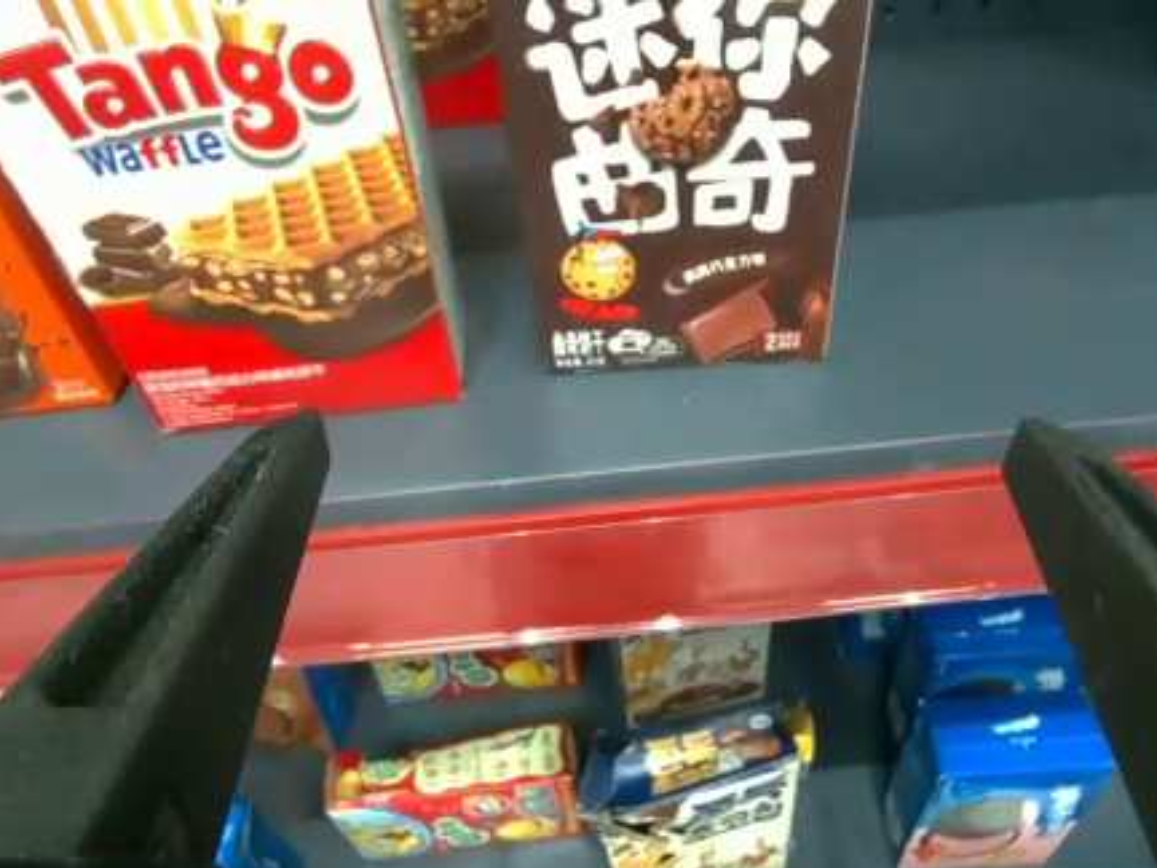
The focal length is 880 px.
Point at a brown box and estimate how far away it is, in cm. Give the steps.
Location: (676, 175)
Endpoints: (518, 186), (850, 186)
Size in pixels = 850 − 518 = 332 px
Physical size ≈ 9.0 cm
Depth = focal length × physical size ÷ size in pixels = 880 × 9.0 ÷ 332 = 23.9 cm
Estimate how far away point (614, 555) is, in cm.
24.9
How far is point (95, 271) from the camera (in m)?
0.231
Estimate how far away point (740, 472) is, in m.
0.251
